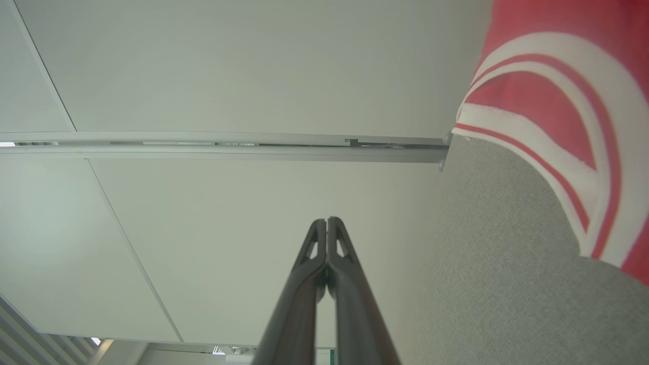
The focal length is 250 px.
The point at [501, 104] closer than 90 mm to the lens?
no
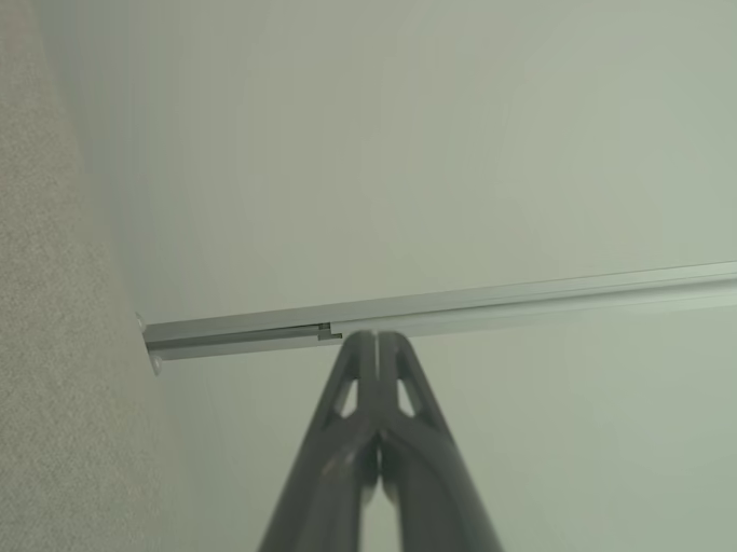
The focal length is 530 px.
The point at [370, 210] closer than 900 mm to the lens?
yes
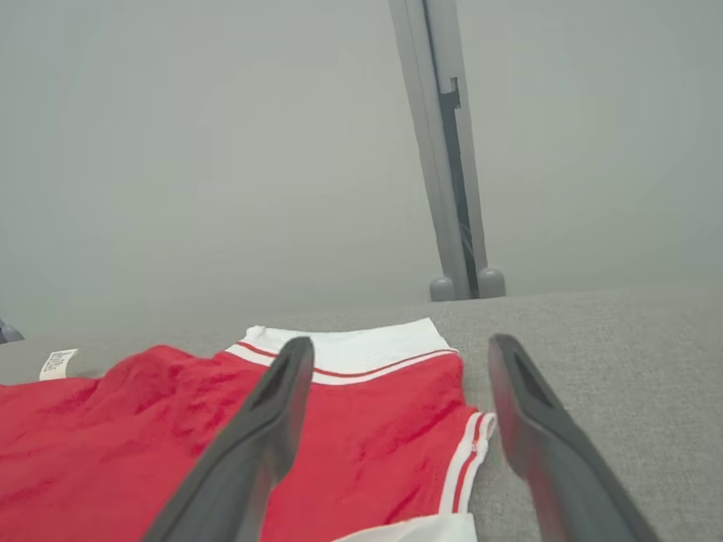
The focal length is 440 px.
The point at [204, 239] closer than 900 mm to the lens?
yes
